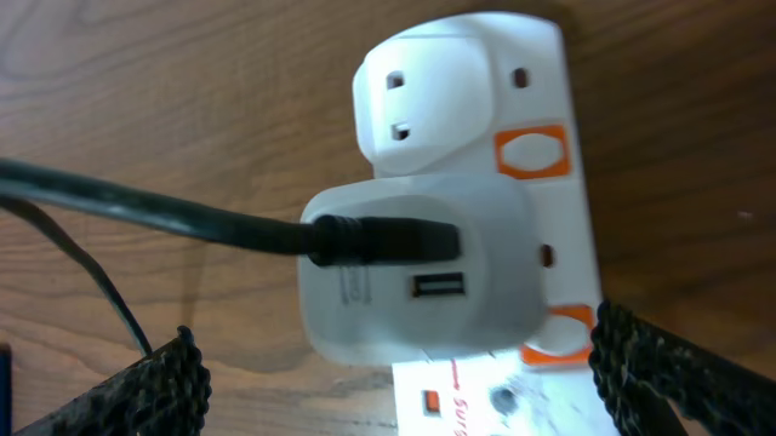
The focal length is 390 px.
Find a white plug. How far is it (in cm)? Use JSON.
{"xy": [458, 308], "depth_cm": 8.9}
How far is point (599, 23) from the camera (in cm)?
13.5
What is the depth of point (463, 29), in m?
0.126
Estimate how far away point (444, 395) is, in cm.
12.3
